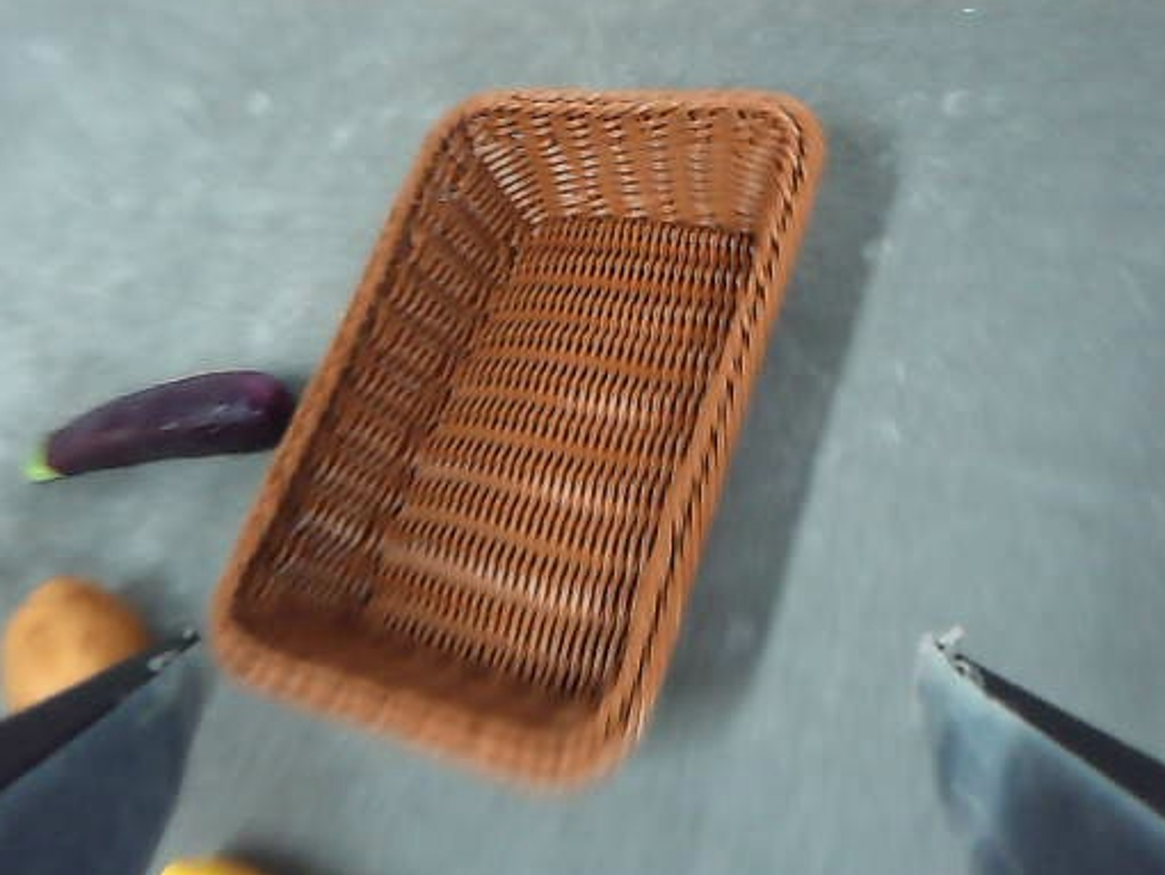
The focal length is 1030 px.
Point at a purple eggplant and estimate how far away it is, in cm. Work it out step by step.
Position in the image: (225, 410)
Endpoints: (154, 388), (163, 458)
Apparent span = √((163 − 154)² + (458 − 388)²) = 71 px
True span ≈ 3.5 cm
Distance = focal length × true span ÷ apparent span = 1030 × 3.5 ÷ 71 = 50.8 cm
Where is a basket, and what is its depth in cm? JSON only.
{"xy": [462, 567], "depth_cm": 44.1}
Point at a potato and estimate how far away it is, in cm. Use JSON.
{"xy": [71, 627], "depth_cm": 44.7}
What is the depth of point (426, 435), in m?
0.476
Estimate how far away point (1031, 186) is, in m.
0.441
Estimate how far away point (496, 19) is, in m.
0.601
